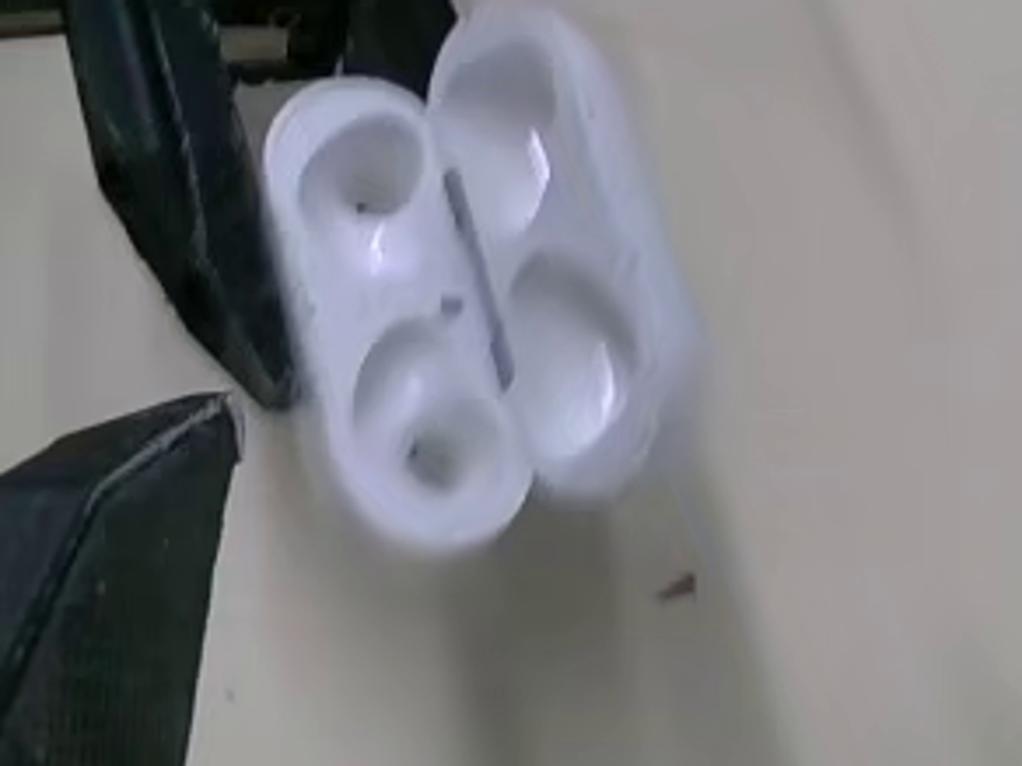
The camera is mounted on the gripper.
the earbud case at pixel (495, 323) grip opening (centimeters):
4.3
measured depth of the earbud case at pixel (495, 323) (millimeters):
148
